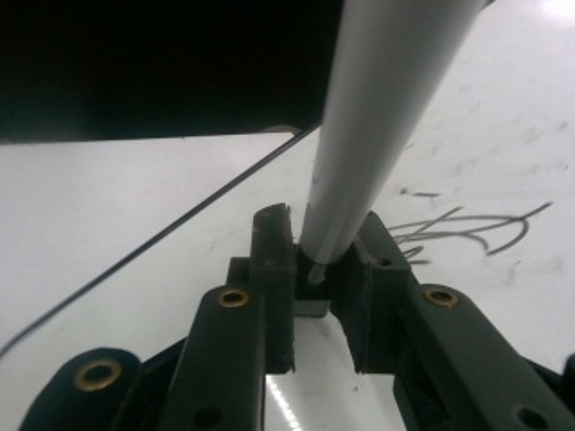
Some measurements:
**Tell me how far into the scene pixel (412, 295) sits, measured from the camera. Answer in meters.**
Maybe 0.075 meters.

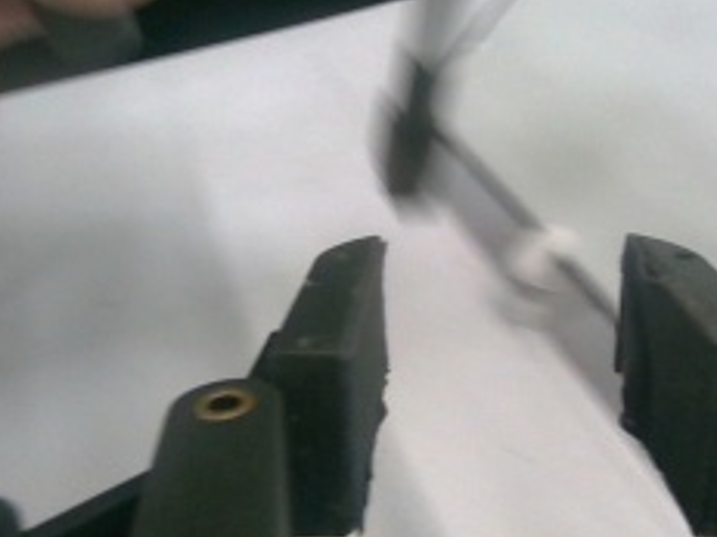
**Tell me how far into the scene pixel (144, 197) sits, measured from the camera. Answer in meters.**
Maybe 0.357 meters.

